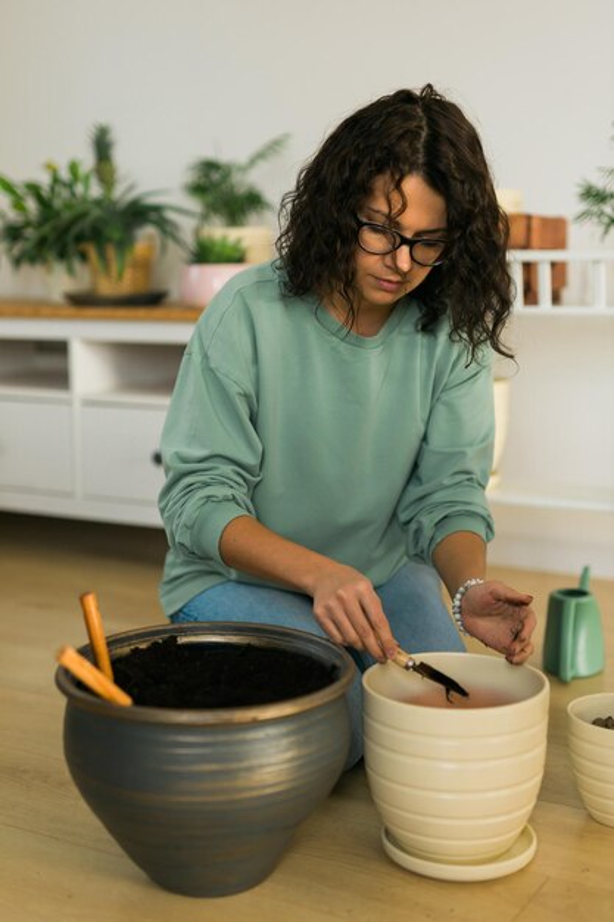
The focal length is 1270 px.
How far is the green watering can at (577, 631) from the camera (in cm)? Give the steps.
Edges: (585, 566), (585, 678)
Real span: about 20.5 cm
Apparent span = 678 - 566 = 112 px
Distance = focal length * real span / apparent span = 1270 * 20.5 / 112 = 232.5 cm
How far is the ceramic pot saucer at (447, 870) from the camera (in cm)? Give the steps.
Edges: (386, 856), (537, 849)
Real span: about 17.7 cm
Apparent span = sqrt((537 - 386)^2 + (856 - 849)^2) = 151 px
Distance = focal length * real span / apparent span = 1270 * 17.7 / 151 = 148.9 cm
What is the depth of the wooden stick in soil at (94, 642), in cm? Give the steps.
Edges: (88, 591), (108, 679)
Real span: about 9.9 cm
Apparent span = sqrt((108 - 88)^2 + (679 - 591)^2) = 90 px
Distance = focal length * real span / apparent span = 1270 * 9.9 / 90 = 139.7 cm
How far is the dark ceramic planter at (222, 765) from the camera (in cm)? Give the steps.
Edges: (63, 752), (348, 752)
Real span: about 29.7 cm
Apparent span = 348 - 63 = 285 px
Distance = focal length * real span / apparent span = 1270 * 29.7 / 285 = 132.3 cm
